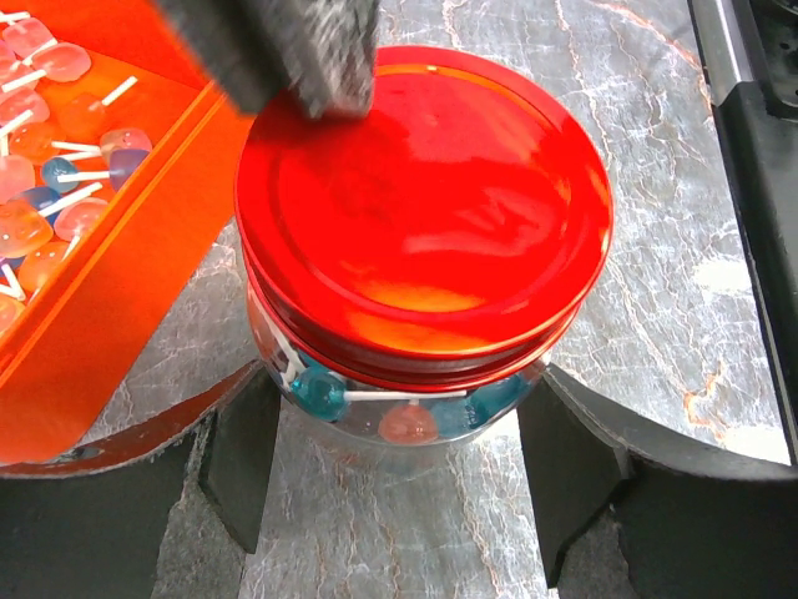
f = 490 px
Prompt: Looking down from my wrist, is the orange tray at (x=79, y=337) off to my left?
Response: Yes

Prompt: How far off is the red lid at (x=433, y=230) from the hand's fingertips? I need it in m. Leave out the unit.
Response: 0.081

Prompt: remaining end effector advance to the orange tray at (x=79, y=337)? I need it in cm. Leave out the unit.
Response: 1.1

